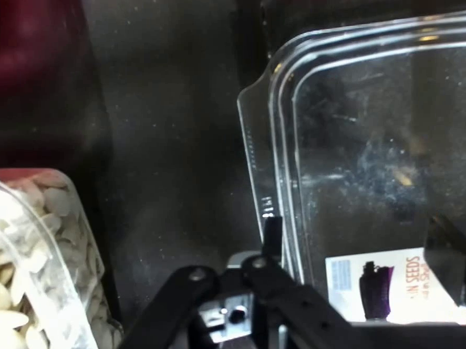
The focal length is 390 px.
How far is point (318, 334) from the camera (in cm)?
8.4
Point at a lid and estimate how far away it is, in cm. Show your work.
Location: (409, 105)
Opposite edges: (400, 20), (423, 241)
Span in pixels = √((423 − 400)² + (241 − 20)²) = 222 px
Actual span ≈ 10.3 cm
Distance from the camera = focal length × actual span / span in pixels = 390 × 10.3 / 222 = 18.1 cm
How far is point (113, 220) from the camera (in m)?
0.180
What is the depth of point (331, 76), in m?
0.160
